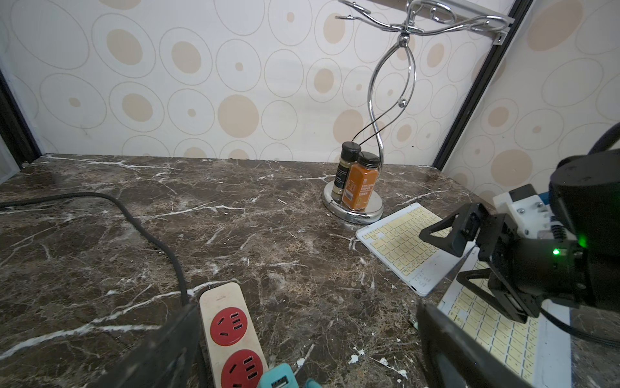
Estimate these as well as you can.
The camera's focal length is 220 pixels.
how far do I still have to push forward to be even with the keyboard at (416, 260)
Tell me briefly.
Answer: Around 0.235 meters to go.
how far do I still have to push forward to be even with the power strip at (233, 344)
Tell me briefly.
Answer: Around 0.068 meters to go.
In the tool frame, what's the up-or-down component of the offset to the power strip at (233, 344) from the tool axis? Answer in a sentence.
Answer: Moving 0.136 meters down aligns it.
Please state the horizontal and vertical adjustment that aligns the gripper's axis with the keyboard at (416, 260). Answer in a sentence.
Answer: It's 0.197 meters to the right and 0.189 meters down.
